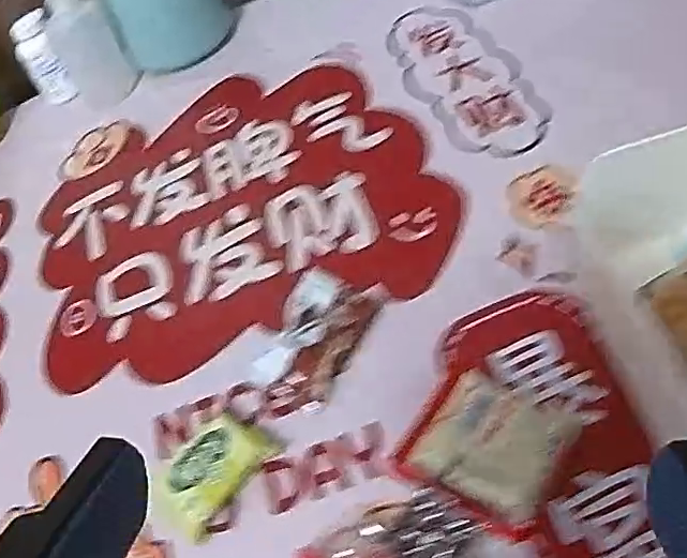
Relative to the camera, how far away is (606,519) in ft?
0.990

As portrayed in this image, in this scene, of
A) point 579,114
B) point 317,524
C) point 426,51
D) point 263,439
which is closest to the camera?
point 317,524

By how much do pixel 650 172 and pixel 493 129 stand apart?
6.43 inches

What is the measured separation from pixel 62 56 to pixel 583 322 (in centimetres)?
53.1

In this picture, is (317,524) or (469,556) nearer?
(469,556)

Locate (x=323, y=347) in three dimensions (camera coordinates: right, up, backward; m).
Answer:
(-0.012, -0.041, -0.391)

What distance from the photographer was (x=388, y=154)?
49.1 centimetres

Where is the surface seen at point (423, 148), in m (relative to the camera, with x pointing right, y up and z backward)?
(0.060, 0.098, -0.487)

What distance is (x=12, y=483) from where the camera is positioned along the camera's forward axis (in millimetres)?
396

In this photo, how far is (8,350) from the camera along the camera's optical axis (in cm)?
46.7

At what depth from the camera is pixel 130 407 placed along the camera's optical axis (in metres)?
0.412

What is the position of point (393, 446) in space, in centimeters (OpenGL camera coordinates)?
(2.7, -9.2, -35.6)

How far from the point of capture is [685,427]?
0.256 m

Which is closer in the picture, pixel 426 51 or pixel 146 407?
pixel 146 407

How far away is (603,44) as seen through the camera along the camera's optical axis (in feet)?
1.688

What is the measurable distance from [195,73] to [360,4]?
0.181m

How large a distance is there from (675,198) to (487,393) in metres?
0.166

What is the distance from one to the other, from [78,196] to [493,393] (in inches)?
15.90

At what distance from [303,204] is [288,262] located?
54 millimetres

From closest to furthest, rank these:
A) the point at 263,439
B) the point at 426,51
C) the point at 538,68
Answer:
the point at 263,439 → the point at 538,68 → the point at 426,51

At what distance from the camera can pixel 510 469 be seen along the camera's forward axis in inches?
12.44

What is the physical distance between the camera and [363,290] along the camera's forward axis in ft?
1.385

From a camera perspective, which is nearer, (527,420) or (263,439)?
(527,420)
